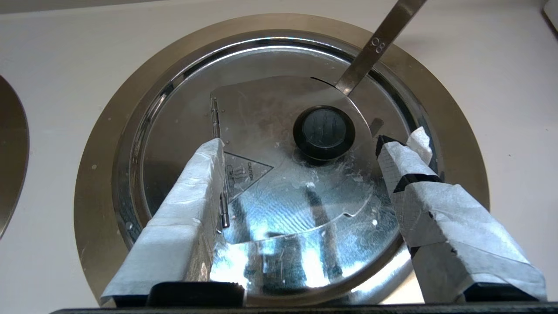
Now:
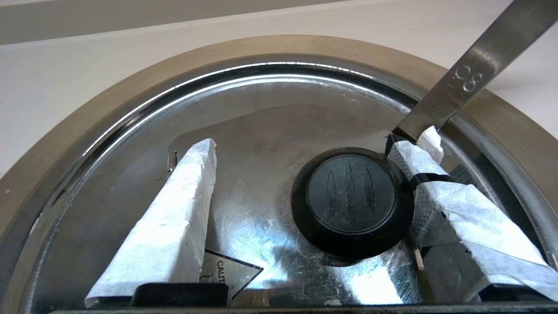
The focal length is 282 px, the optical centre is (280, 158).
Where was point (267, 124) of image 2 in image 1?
[274, 82]
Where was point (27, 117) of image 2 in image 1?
[106, 69]
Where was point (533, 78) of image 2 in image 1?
[455, 58]
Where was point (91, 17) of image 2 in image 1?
out of view
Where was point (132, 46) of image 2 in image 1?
[171, 15]
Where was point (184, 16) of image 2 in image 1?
out of view
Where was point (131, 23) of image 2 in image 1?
out of view
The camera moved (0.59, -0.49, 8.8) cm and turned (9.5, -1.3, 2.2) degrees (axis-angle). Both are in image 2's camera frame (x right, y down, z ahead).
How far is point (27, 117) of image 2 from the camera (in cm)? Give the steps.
Match in image 1: (106, 69)
Lens distortion: small
Without the rotation = (106, 69) rotated by (-9.5, 1.3, -2.2) degrees = (118, 125)
Disparity in x = 118 - 27 = 91 px
Pixels from centre = 118 - 280 = -162 px
Depth = (focal length * move right - pixels from centre * move ahead) / disparity = (282 * 0.59 - (-162) * 8.8) / 91 = (166.38 - (-1425.6)) / 91 = 1591.98 / 91 = 17.5 cm
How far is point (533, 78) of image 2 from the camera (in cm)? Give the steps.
Match in image 1: (455, 58)
Lens distortion: small
Without the rotation = (455, 58) rotated by (-9.5, 1.3, -2.2) degrees = (453, 101)
Disparity in x = 453 - 533 = -80 px
Pixels from centre = 453 - 280 = 173 px
Depth = (focal length * move right - pixels from centre * move ahead) / disparity = (282 * 0.59 - 173 * 8.8) / (-80) = (166.38 - 1522.4) / (-80) = -1356.02 / (-80) = 17.0 cm
